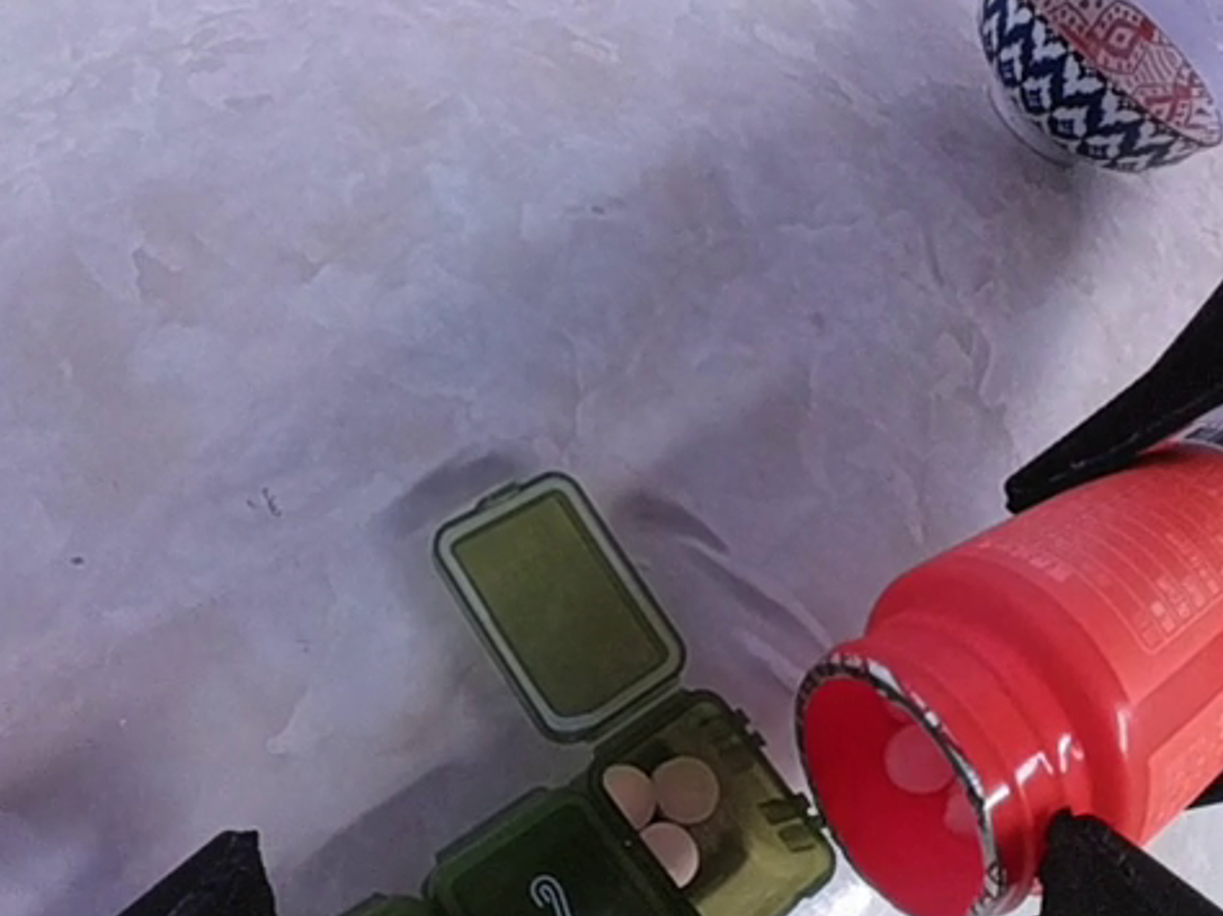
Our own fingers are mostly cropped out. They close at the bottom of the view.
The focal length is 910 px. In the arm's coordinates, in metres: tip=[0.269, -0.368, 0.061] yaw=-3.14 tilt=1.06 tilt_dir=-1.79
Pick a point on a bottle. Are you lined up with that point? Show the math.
Bottle: at (1097, 651)
Where the gripper would land if it went straight down: (578, 899)
Offset right in the image ~ 0.044 m
Offset up in the image ~ 0.022 m
Image right, in the arm's axes = (cos(yaw), sin(yaw)) = (cos(-3.14), sin(-3.14)) = (-1.000, -0.002)
Image up, in the arm's axes = (-sin(yaw), cos(yaw)) = (0.002, -1.000)
Move = offset right * image right + offset up * image up = 0.044 * (-1.000, -0.002) + 0.022 * (0.002, -1.000) = (-0.044, -0.022) m
New position = tip + move = (0.269, -0.368) + (-0.044, -0.022) = (0.225, -0.390) m
Length of the move = sqrt((-0.044)**2 + (-0.022)**2) = 0.049 m
Lined up (within 0.02 m)? 0.049 >= 0.02, so no
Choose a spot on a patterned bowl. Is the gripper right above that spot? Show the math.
Patterned bowl: at (1087, 83)
Where the gripper would land if it went straight down: (578, 899)
Offset right in the image ~ 0.163 m
Offset up in the image ~ 0.236 m
Image right, in the arm's axes = (cos(yaw), sin(yaw)) = (cos(-3.14), sin(-3.14)) = (-1.000, -0.002)
Image up, in the arm's axes = (-sin(yaw), cos(yaw)) = (0.002, -1.000)
Move = offset right * image right + offset up * image up = 0.163 * (-1.000, -0.002) + 0.236 * (0.002, -1.000) = (-0.163, -0.236) m
New position = tip + move = (0.269, -0.368) + (-0.163, -0.236) = (0.106, -0.604) m
Length of the move = sqrt((-0.163)**2 + (-0.236)**2) = 0.287 m
Lined up (within 0.02 m)? 0.287 >= 0.02, so no
